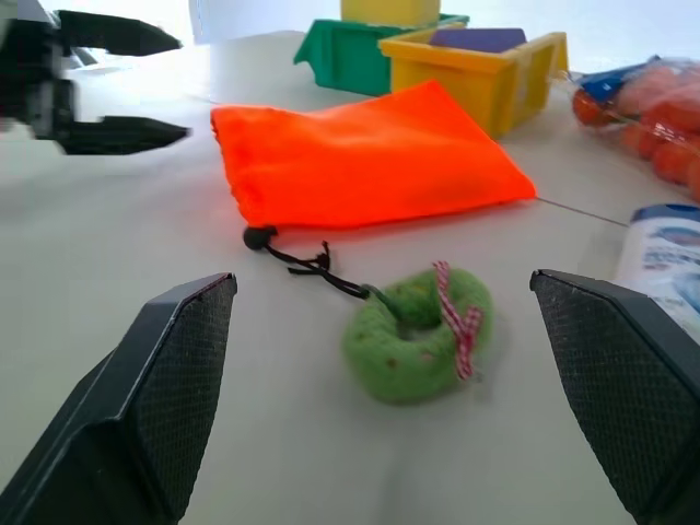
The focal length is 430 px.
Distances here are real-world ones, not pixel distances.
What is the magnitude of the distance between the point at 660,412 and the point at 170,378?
0.07 metres

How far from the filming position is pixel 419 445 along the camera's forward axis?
0.496 ft

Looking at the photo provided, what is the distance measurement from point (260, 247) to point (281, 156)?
6.1cm

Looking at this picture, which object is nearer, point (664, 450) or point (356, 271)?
point (664, 450)

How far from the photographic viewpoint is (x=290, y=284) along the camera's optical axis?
22.8 centimetres

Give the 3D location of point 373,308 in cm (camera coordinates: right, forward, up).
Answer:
(1.2, 18.5, -2.0)

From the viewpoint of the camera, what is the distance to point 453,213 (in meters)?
0.29

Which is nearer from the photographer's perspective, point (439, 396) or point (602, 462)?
point (602, 462)

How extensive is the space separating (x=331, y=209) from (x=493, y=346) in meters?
0.12

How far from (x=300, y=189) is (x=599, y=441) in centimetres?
21.0

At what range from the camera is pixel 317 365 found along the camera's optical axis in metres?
0.18

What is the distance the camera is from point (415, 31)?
1.455 ft

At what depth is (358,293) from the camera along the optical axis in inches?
8.53

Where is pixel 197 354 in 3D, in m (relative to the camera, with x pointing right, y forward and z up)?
(-0.026, 0.075, -0.016)

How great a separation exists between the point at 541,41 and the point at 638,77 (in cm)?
8.7

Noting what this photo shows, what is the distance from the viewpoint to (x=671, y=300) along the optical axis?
0.574ft

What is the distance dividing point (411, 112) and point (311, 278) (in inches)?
6.92

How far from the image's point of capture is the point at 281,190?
10.09 inches

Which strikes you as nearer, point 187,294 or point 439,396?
point 187,294

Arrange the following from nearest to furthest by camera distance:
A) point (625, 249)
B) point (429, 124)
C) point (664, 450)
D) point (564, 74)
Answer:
point (664, 450), point (625, 249), point (429, 124), point (564, 74)

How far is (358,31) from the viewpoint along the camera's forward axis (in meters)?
0.48

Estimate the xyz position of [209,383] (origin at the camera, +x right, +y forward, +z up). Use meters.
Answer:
(-0.025, 0.081, -0.023)

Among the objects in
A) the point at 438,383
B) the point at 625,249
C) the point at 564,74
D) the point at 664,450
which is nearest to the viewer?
the point at 664,450
